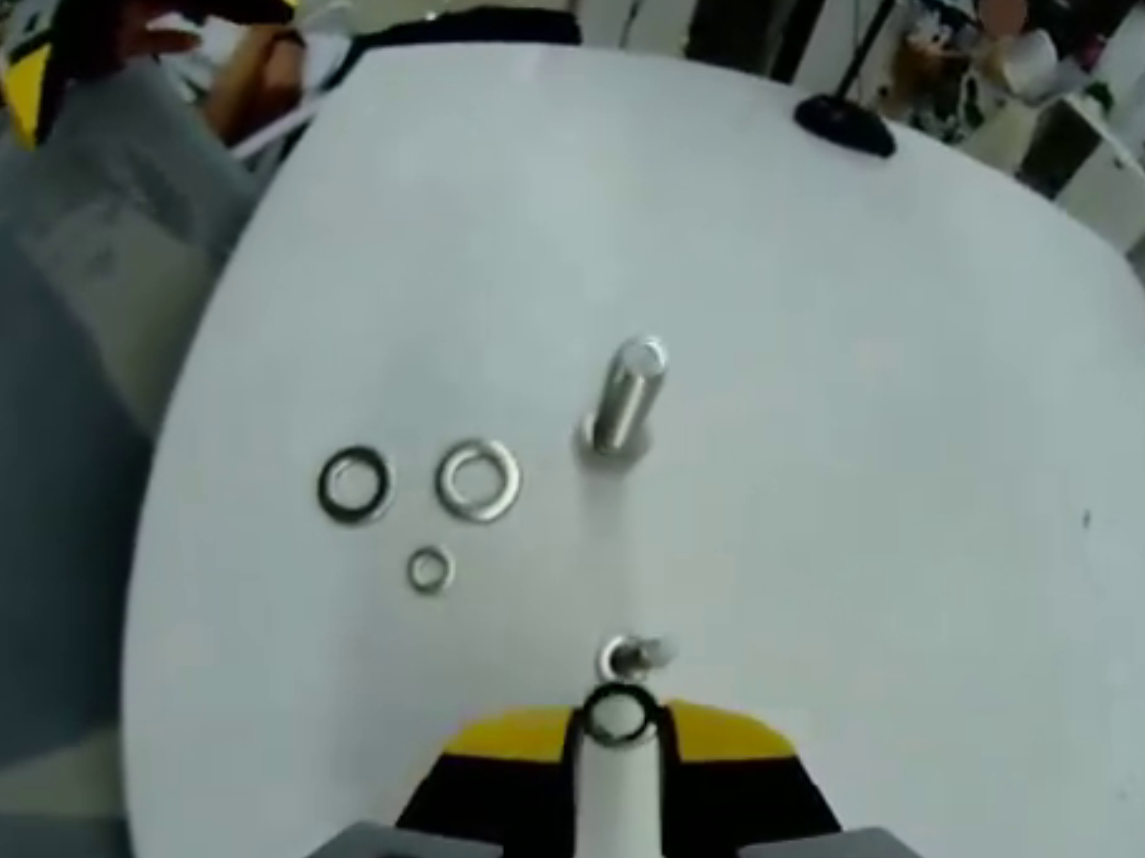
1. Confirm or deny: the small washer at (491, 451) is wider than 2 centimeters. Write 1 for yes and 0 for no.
1
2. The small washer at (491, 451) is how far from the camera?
Estimated at 22.7 centimeters.
